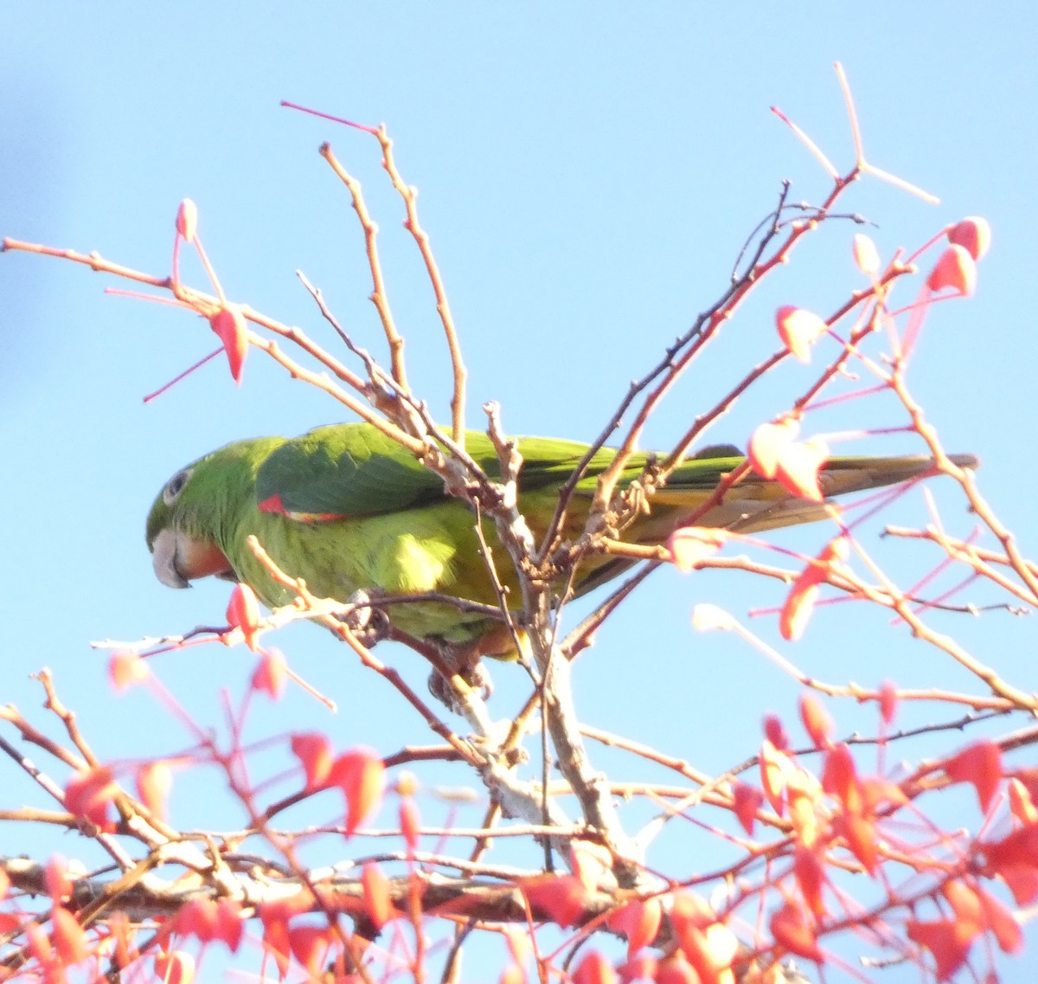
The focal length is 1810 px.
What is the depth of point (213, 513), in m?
0.79
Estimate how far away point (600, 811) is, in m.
0.45
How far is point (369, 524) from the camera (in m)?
0.68
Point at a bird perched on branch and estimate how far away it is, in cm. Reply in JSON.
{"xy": [427, 530], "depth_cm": 65.8}
